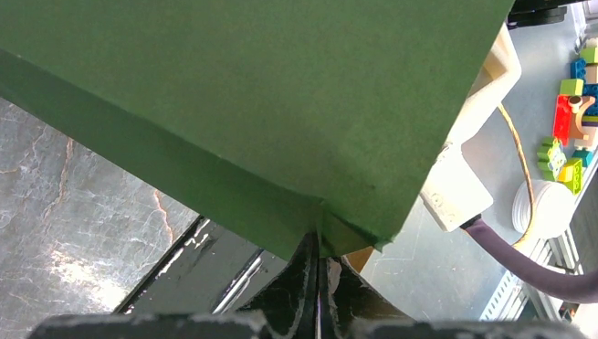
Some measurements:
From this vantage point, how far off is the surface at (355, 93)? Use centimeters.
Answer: 11.1 centimeters.
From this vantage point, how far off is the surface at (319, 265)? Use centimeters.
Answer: 10.7 centimeters.
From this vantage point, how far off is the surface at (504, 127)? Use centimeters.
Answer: 56.9 centimeters.
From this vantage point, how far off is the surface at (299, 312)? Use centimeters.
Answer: 7.6 centimeters.
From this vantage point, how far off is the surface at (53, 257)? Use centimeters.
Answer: 27.2 centimeters.
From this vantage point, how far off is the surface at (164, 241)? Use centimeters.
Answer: 31.3 centimeters.
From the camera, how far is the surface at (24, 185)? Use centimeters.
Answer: 25.9 centimeters.
